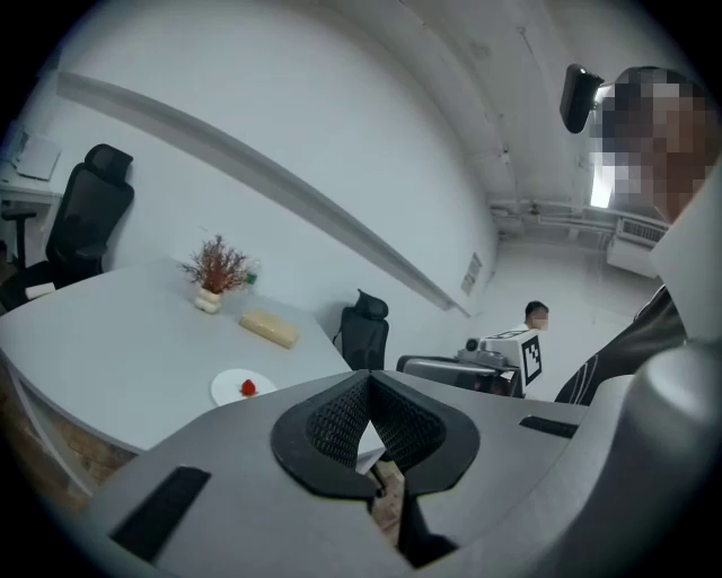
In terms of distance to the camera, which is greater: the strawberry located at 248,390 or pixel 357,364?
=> I'd go with pixel 357,364.
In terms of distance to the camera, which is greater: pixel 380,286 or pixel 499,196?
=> I'd go with pixel 499,196.
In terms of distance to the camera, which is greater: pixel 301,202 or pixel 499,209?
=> I'd go with pixel 499,209.
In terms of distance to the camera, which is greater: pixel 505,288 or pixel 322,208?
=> I'd go with pixel 505,288.
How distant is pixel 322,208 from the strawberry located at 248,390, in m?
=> They're about 1.09 meters apart.
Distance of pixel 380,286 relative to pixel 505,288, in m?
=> Roughly 2.34 meters.
